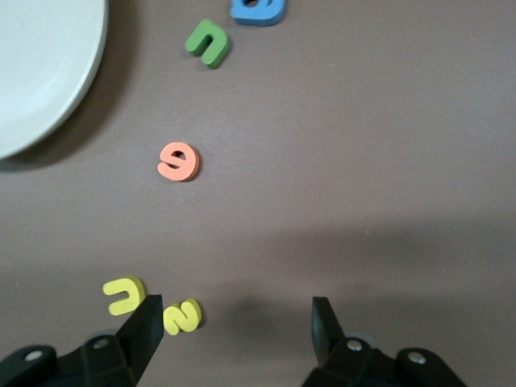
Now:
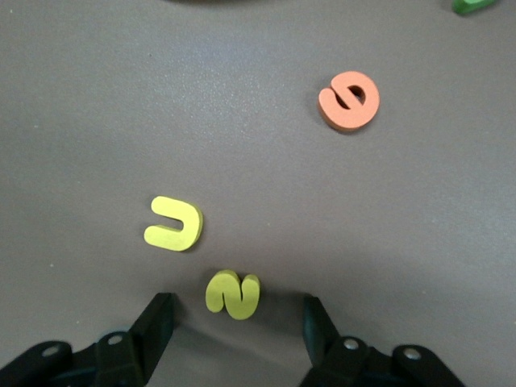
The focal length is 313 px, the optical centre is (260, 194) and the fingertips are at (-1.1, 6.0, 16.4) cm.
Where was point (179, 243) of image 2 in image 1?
[132, 305]
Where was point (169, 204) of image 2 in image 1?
[114, 284]
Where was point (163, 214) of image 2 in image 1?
[113, 292]
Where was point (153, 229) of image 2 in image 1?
[112, 305]
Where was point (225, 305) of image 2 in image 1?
[179, 326]
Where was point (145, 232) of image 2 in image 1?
[109, 309]
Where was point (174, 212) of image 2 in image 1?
[119, 288]
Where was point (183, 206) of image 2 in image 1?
[122, 281]
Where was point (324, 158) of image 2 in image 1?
[194, 199]
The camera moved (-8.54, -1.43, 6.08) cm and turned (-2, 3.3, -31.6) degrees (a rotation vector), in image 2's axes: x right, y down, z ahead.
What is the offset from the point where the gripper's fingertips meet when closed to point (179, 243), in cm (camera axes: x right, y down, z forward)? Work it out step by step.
In image 1: (132, 305)
Lens distortion: small
Corrected for the turn = (132, 305) rotated by (2, -3.3, 31.6) degrees = (75, 207)
Parallax in x = 75 − 179 = -104 px
Pixels from centre = 75 − 260 = -185 px
Depth = (focal length × move right − pixels from centre × move ahead) / parallax = (313 × (-8.54) − (-185) × 6.08) / (-104) = (-2673.02 − (-1124.8)) / (-104) = -1548.22 / (-104) = 14.9 cm
Right of the camera = (x − centre x) × depth / focal length = (179 − 260) × 14.9 / 313 = -3.9 cm
Down from the camera = (y − centre y) × depth / focal length = (243 − 194) × 14.9 / 313 = 2.3 cm
From the fingertips = (right, down, depth) − fingertips = (-3.9, 2.3, 14.9) − (-1.1, 6.0, 16.4) = (-2.8, -3.7, -1.5) cm
Would the fingertips close on that exact spot? no
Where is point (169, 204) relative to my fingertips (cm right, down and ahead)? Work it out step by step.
In image 1: (114, 284)
Lens distortion: small
Corrected for the turn = (114, 284) rotated by (2, -3.3, 31.6) degrees = (69, 179)
Parallax in x = 69 − 169 = -100 px
Pixels from centre = 69 − 260 = -191 px
Depth = (focal length × move right − pixels from centre × move ahead) / parallax = (313 × (-8.54) − (-191) × 6.08) / (-100) = (-2673.02 − (-1161.28)) / (-100) = -1511.74 / (-100) = 15.1 cm
Right of the camera = (x − centre x) × depth / focal length = (169 − 260) × 15.1 / 313 = -4.4 cm
Down from the camera = (y − centre y) × depth / focal length = (204 − 194) × 15.1 / 313 = 0.5 cm
From the fingertips = (right, down, depth) − fingertips = (-4.4, 0.5, 15.1) − (-1.1, 6.0, 16.4) = (-3.3, -5.5, -1.3) cm
Would the fingertips close on that exact spot? no
